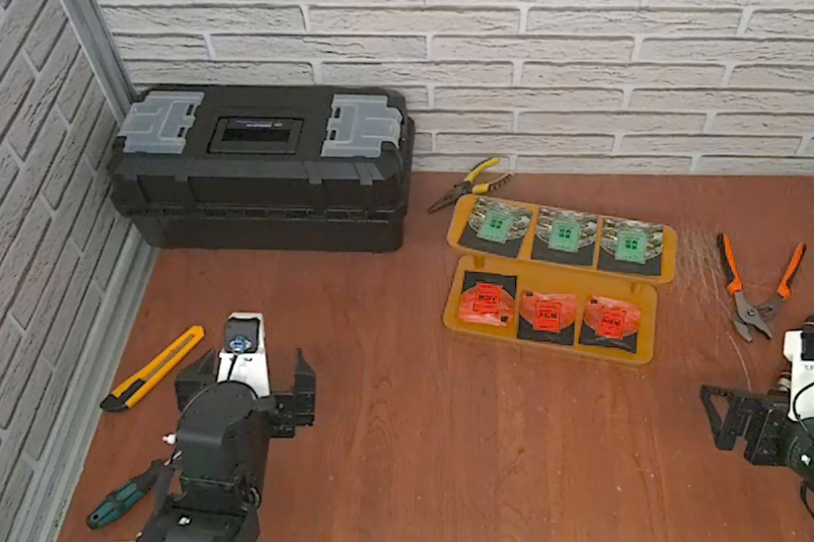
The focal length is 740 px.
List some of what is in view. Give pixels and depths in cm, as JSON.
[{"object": "orange handled groove pliers", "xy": [749, 319], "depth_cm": 104.4}, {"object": "yellow black small pliers", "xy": [477, 181], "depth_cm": 122.3}, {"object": "yellow utility knife", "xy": [162, 364], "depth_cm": 98.8}, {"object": "black plastic toolbox", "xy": [233, 167], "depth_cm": 100.7}]
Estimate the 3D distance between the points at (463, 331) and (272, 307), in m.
0.281
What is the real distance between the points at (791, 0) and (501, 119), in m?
0.450
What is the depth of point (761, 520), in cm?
87.8
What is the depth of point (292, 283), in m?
1.089
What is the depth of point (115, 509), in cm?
85.5
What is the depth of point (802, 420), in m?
0.734
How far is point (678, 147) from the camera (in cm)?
122.6
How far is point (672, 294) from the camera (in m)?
1.090
